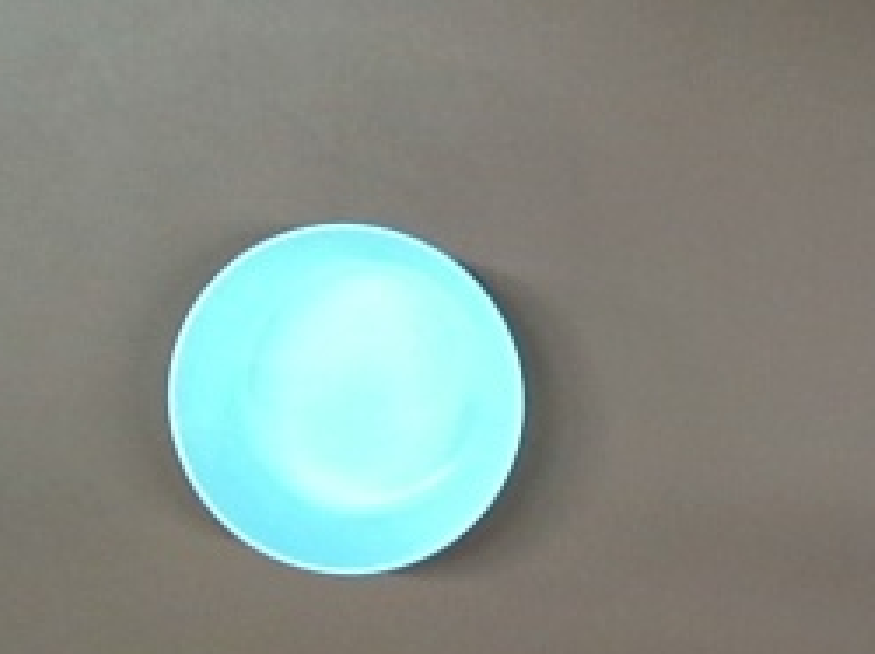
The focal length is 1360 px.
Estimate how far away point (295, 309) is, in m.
0.481
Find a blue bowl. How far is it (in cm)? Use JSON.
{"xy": [344, 372], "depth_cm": 49.1}
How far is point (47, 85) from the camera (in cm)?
48.8
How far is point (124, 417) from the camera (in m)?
0.502
